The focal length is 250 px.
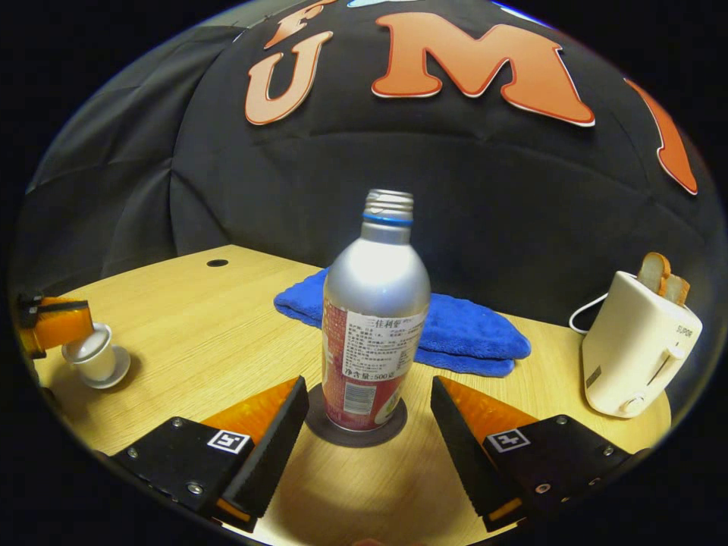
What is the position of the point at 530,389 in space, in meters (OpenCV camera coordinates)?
(0.180, 0.141, 0.188)

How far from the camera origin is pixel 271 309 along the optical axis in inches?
12.07

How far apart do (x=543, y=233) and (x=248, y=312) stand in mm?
408

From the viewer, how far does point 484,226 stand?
11.44 inches

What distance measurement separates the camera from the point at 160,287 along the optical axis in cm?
33.0

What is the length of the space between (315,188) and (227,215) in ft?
0.956

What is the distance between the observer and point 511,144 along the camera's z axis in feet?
0.724

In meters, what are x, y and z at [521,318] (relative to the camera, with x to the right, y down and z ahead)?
(0.249, 0.079, 0.321)

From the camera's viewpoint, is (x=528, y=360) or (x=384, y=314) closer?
(x=384, y=314)

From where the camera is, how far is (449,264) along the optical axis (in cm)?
34.0

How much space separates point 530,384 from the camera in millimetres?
195

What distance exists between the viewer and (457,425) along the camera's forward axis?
0.279 ft

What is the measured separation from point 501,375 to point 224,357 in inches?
11.23

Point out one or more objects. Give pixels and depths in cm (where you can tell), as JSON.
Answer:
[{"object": "coaster", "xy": [356, 438], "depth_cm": 13.0}, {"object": "toaster", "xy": [638, 341]}, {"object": "teacup", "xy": [94, 356]}, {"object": "upright water bottle", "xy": [374, 318]}]

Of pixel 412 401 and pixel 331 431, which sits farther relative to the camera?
pixel 412 401

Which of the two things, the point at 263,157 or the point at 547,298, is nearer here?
the point at 547,298

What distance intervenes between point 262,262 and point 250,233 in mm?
112

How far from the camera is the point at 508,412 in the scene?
8.2cm
